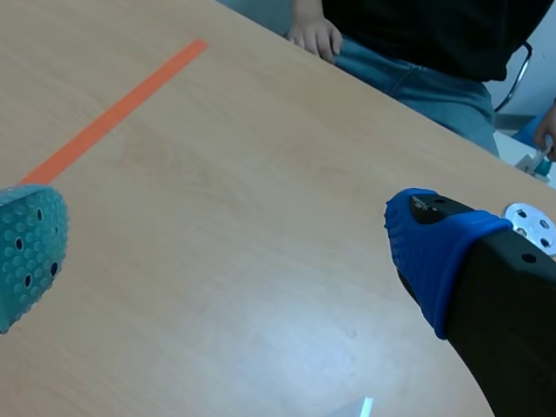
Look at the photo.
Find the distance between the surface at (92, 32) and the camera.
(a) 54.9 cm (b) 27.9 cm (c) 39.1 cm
a
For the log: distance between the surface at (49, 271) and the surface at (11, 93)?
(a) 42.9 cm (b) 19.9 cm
a
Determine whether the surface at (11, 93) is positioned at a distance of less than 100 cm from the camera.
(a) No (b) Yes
b
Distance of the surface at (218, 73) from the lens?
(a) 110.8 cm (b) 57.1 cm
b
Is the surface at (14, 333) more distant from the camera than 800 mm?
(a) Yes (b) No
b
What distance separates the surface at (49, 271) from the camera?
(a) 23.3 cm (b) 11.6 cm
b
